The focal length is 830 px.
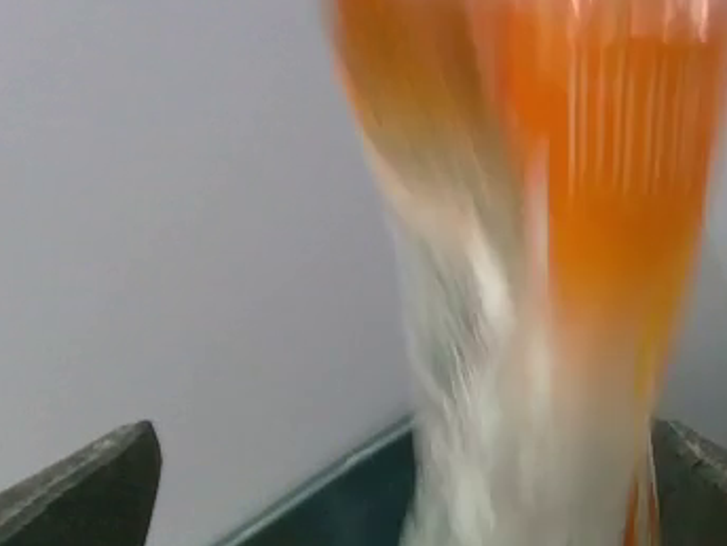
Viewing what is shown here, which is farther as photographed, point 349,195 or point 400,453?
point 400,453

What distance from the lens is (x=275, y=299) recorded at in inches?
14.34

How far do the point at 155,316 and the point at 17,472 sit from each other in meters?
0.09

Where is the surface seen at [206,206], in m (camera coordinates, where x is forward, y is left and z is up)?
(0.343, 0.063, 0.026)

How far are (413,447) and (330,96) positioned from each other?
0.17 metres

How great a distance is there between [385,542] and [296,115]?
0.21 meters

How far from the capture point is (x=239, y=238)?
1.151 ft

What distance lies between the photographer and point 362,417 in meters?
0.40

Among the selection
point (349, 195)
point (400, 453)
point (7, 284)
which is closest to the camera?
point (7, 284)

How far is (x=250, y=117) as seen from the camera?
1.098 feet

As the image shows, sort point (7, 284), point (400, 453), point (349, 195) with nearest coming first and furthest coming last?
1. point (7, 284)
2. point (349, 195)
3. point (400, 453)

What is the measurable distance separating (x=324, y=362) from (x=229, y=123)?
0.12 metres

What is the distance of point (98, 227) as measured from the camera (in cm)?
33.3

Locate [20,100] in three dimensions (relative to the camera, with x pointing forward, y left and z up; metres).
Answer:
(0.310, 0.121, 0.061)

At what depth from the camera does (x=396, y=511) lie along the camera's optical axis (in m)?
0.40

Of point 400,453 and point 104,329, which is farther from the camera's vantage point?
point 400,453

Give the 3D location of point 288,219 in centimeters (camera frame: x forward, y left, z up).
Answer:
(35.4, 3.1, 2.2)

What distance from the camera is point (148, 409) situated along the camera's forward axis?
0.36 m

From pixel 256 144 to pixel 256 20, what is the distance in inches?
1.86

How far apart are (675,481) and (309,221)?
0.809 feet

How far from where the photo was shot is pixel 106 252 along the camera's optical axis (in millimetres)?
338

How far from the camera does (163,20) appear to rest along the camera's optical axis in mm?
313

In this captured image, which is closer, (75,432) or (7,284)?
(7,284)
